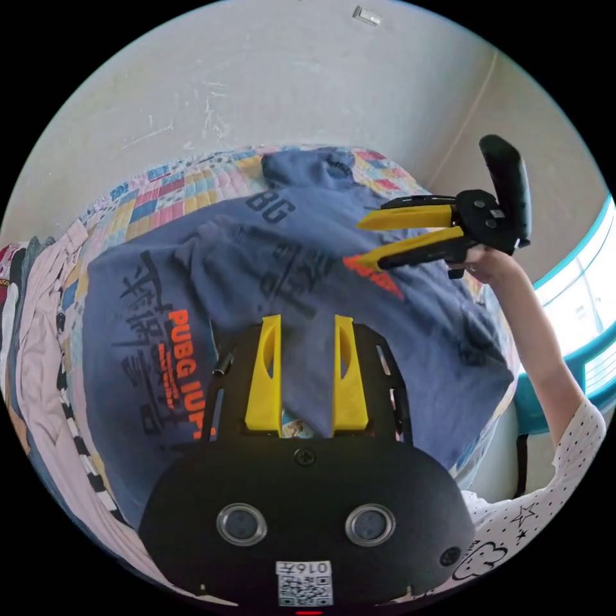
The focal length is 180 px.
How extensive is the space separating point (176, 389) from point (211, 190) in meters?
0.352

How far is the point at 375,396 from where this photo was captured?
2.73 inches

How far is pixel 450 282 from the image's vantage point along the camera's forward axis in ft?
0.816

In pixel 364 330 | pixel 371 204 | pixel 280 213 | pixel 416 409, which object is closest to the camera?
pixel 364 330

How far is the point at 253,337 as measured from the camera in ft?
0.321

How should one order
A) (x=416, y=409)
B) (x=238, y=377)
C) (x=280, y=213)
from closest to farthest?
(x=238, y=377), (x=416, y=409), (x=280, y=213)

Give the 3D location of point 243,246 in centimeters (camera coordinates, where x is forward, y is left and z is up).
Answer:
(20.7, 8.4, 8.4)

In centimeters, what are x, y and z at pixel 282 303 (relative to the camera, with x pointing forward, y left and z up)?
(18.7, 3.0, 1.1)

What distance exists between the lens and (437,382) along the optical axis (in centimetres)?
17.4

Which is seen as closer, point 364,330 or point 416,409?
point 364,330

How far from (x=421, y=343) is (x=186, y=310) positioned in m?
0.276

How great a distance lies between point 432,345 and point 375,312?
90 mm

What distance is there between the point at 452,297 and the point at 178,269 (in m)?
0.399

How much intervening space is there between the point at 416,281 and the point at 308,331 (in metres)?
0.175

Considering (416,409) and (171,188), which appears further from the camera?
(171,188)

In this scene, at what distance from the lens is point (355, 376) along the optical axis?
78 mm

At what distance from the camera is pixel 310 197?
27.7 centimetres

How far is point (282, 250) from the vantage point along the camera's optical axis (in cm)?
21.4

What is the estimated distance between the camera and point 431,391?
0.552ft

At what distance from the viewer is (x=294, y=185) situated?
0.917ft

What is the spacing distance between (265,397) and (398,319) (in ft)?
0.599

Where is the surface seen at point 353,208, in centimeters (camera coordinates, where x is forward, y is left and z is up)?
(28.8, -7.6, 18.8)

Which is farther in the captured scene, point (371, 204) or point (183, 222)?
point (371, 204)
